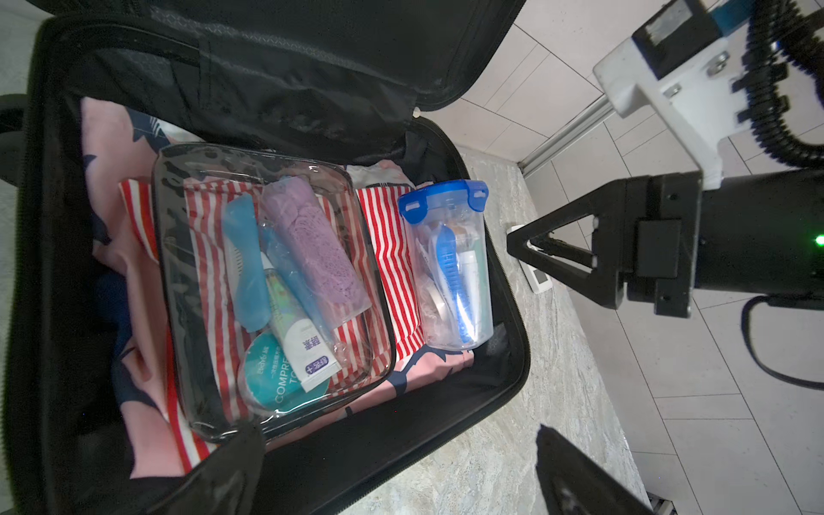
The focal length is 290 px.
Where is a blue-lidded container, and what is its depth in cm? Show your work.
Position in the image: (442, 210)
Opposite edges: (413, 266), (486, 264)
Span in the image = √((486 - 413)² + (266 - 264)²) = 73 px
Real span ≈ 7.8 cm
Distance = focal length × real span / span in the image = 290 × 7.8 / 73 = 31.0 cm
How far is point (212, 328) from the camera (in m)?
0.176
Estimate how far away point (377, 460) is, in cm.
19.4
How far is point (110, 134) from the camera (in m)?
0.180
